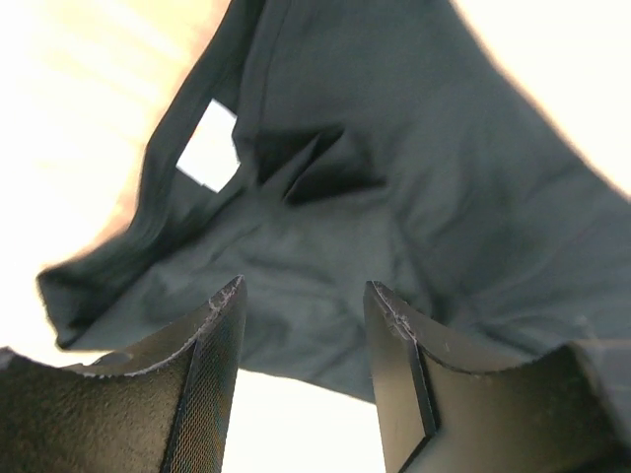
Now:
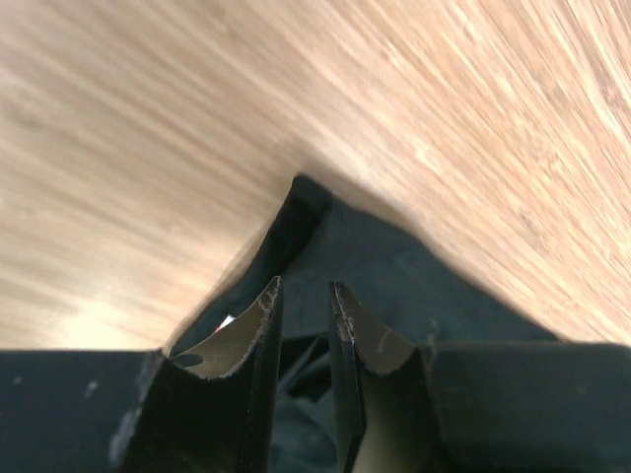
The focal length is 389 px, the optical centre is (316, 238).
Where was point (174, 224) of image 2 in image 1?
out of view
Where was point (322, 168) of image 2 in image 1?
out of view
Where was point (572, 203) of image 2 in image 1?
out of view
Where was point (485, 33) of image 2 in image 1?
out of view
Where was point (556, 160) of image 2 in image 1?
out of view
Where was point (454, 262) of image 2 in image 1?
[477, 40]
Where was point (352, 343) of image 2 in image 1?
on the gripper
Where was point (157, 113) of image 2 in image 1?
out of view
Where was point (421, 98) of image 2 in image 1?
out of view
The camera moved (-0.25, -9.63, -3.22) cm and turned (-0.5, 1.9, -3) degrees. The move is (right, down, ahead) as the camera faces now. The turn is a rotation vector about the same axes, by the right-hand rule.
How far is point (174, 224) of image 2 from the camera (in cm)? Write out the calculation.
In image 1: out of view, so can't triangulate
Depth ≈ 15.5 cm
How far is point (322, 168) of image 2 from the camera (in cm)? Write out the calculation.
In image 1: out of view, so can't triangulate
Depth ≈ 15.4 cm
